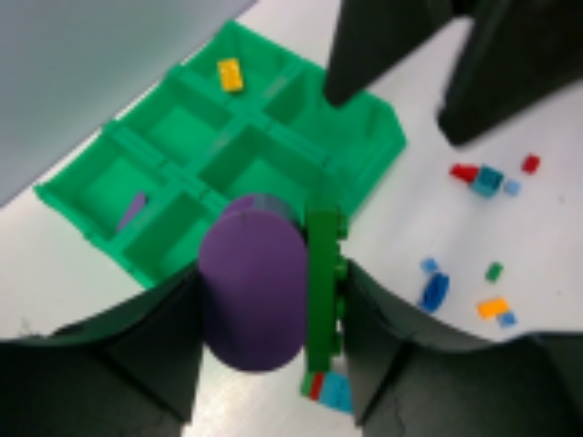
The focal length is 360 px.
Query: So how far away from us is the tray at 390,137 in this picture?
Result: 490 millimetres
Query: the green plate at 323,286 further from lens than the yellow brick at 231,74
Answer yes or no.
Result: no
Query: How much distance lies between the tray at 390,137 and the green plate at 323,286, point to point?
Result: 410 millimetres
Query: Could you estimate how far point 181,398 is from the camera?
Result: 104 millimetres
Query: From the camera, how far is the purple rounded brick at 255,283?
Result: 125 millimetres
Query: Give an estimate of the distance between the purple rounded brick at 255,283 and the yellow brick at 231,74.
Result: 513 millimetres
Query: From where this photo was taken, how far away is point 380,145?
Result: 517 millimetres
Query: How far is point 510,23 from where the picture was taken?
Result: 85 millimetres
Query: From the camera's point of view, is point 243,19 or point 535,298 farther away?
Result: point 243,19
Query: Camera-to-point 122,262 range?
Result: 387 millimetres
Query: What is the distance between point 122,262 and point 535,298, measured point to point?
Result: 489 millimetres
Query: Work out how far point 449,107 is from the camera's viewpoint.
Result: 96 millimetres
